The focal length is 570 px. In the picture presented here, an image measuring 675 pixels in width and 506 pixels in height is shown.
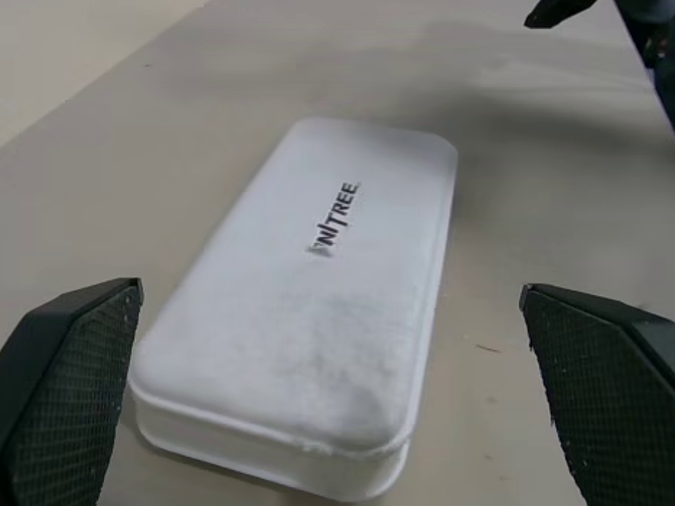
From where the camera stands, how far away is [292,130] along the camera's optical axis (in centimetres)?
28.1

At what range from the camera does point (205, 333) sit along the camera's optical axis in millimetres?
170

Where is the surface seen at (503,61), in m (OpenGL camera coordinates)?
(0.125, 0.145, -0.441)

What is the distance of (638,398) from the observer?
0.239 feet

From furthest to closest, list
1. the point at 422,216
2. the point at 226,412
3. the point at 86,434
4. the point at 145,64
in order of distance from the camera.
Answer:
the point at 145,64, the point at 422,216, the point at 226,412, the point at 86,434

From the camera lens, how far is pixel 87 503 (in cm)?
7.2

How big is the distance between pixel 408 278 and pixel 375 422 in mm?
61

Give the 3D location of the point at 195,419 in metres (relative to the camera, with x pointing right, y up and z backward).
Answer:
(-0.038, -0.045, -0.151)

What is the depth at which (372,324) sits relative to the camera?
0.176 m

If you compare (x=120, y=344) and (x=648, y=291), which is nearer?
(x=120, y=344)

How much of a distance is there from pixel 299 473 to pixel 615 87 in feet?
1.238

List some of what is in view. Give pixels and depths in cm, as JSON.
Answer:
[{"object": "case", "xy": [311, 276], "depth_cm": 19.4}]

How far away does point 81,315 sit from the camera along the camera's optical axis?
0.247ft

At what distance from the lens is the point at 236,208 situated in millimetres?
228

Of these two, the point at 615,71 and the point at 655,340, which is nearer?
the point at 655,340

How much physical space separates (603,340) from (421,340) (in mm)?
96

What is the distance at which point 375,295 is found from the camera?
188mm

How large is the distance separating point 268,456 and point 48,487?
0.095 m
